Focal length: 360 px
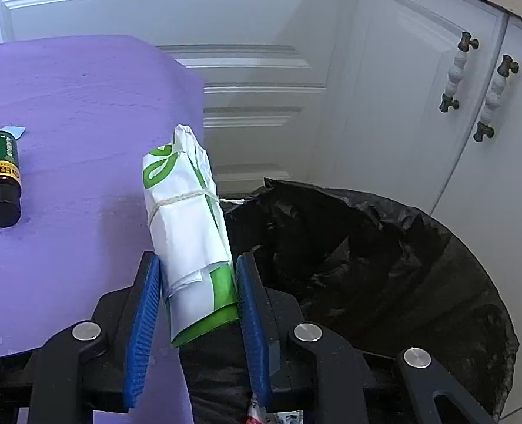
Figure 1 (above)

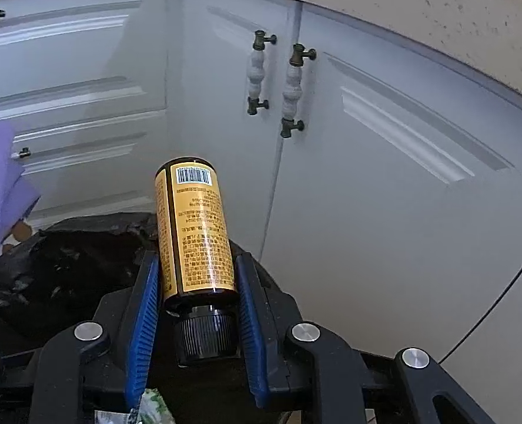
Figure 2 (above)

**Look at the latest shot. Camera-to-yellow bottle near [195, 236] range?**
4.4 inches from the camera.

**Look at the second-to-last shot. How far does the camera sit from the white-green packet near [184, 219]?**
Roughly 4.7 inches from the viewpoint.

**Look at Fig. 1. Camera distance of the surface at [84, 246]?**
Its depth is about 6.2 inches.

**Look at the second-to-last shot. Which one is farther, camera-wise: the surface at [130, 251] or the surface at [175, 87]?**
The surface at [175, 87], I'd say.

